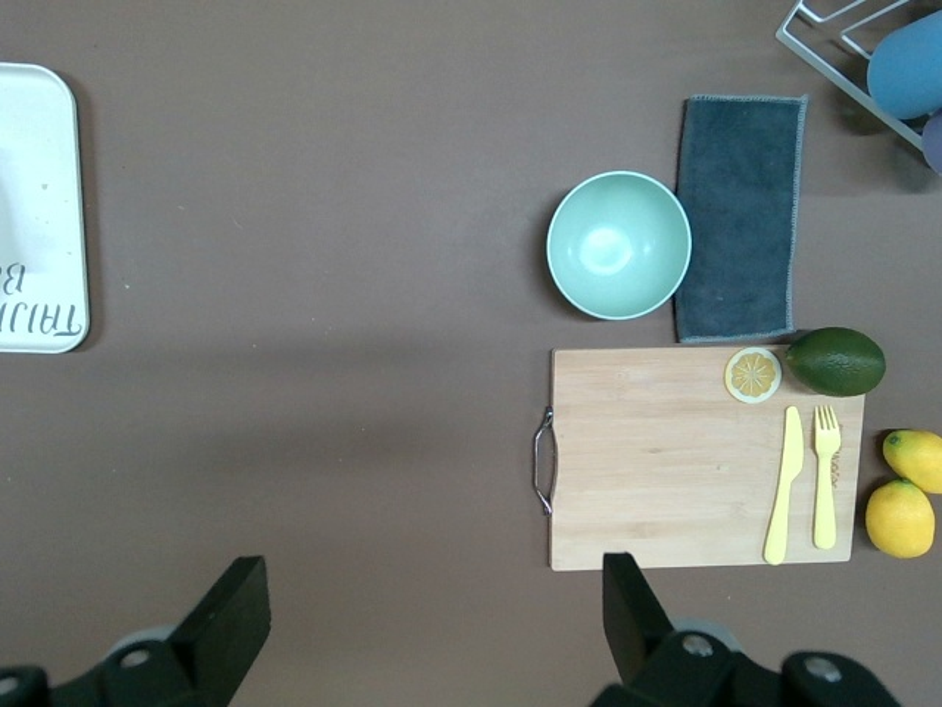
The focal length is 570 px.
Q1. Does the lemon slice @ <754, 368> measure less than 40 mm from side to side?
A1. no

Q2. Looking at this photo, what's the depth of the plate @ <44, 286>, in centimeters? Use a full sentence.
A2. Along the camera's viewing axis, the plate @ <44, 286> is 55.0 cm out.

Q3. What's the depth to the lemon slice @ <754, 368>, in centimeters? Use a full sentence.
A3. Looking through the camera, the lemon slice @ <754, 368> is about 57.5 cm away.

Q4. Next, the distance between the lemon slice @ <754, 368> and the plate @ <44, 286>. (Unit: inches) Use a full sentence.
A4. The straight-line distance between the lemon slice @ <754, 368> and the plate @ <44, 286> is 27.9 in.

